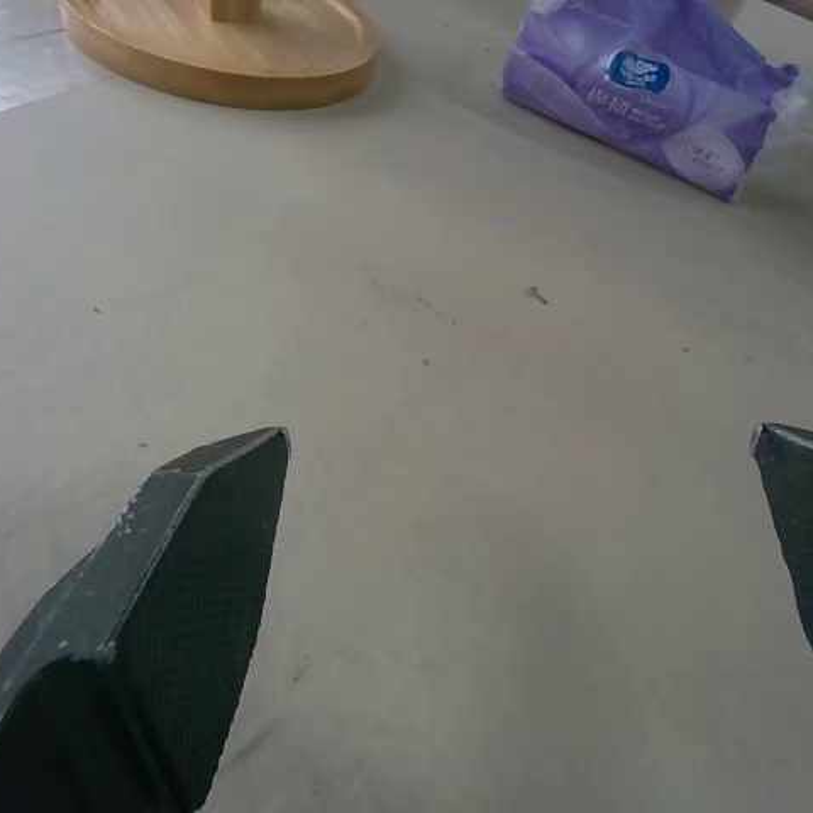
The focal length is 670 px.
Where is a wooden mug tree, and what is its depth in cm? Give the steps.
Position in the image: (271, 55)
Edges: (90, 54), (375, 54)
Span in pixels = 375 - 90 = 285 px
Real span ≈ 10.6 cm
Depth = focal length * real span / span in pixels = 670 * 10.6 / 285 = 24.9 cm
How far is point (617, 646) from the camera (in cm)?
13.3
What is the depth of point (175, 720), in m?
0.063
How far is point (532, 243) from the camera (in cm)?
23.2
